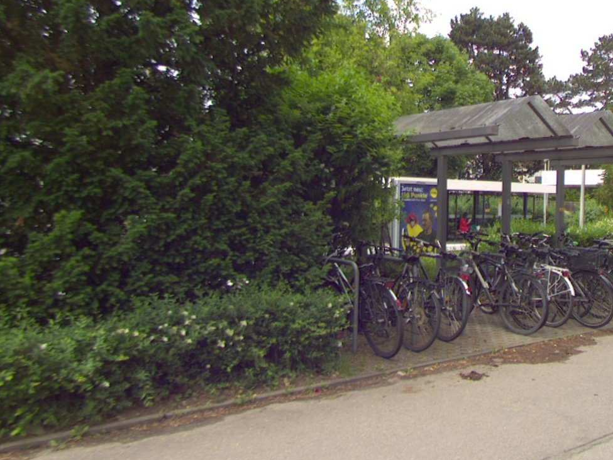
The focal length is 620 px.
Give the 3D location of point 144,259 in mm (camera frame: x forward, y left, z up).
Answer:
(4950, 1215, -215)

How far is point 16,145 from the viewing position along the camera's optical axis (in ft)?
15.1

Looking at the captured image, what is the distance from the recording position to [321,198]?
23.7 feet

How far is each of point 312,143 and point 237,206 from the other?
1845mm

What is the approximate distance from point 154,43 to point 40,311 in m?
1.98

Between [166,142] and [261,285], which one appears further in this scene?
[261,285]

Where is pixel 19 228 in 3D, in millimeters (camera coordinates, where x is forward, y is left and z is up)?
(4772, 2032, 15)

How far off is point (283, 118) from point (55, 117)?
2069 mm

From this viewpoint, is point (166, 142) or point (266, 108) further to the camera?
point (266, 108)

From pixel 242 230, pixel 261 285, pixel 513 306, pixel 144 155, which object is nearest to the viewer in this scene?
pixel 144 155

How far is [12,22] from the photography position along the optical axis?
15.4ft

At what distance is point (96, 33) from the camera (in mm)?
4511

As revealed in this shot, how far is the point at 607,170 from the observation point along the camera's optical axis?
48.2ft

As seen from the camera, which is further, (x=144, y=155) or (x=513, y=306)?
(x=513, y=306)

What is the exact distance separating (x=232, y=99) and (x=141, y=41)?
1477 millimetres

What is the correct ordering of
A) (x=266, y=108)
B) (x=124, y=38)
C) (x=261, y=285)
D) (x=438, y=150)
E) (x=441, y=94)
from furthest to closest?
(x=441, y=94) → (x=438, y=150) → (x=266, y=108) → (x=261, y=285) → (x=124, y=38)

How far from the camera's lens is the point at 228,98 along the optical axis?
6.06m

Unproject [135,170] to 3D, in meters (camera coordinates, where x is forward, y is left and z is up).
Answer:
(4.96, 1.29, 0.44)

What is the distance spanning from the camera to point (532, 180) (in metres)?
28.8

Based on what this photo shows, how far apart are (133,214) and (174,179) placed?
42cm

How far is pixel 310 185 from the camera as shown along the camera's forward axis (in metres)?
7.24

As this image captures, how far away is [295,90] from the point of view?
7.41 metres

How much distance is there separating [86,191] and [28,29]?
1.19 m
